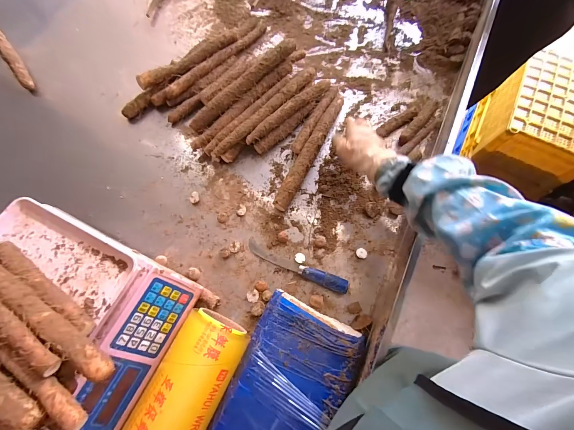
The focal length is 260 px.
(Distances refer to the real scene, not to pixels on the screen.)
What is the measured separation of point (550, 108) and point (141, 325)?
5.770 ft

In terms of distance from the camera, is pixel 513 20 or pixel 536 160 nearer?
pixel 513 20

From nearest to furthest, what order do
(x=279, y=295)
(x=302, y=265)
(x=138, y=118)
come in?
(x=279, y=295) → (x=302, y=265) → (x=138, y=118)

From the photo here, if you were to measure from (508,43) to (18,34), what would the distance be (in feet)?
4.940

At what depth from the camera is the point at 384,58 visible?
0.701 metres

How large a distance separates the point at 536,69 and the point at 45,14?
207.8 centimetres

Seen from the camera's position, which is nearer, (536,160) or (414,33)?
(414,33)

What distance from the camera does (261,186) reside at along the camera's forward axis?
1.833ft

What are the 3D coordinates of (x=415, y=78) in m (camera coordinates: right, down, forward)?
(0.331, -0.352, 0.670)

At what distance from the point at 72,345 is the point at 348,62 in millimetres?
796

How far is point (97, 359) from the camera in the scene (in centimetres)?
28.9

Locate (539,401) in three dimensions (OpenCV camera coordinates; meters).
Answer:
(0.128, 0.095, 0.132)

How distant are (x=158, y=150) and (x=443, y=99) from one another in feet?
2.296

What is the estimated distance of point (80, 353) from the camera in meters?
0.287

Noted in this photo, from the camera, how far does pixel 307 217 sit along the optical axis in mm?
534

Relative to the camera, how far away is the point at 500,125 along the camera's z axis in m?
1.205

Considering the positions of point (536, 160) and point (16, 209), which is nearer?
point (16, 209)

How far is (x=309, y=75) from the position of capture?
61.8cm

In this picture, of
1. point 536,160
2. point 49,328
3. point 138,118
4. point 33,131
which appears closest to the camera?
point 49,328

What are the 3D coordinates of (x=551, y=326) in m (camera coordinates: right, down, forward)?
(0.167, 0.070, 0.164)

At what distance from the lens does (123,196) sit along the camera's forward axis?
54.6cm

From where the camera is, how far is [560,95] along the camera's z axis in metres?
1.226

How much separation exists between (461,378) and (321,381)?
0.850ft
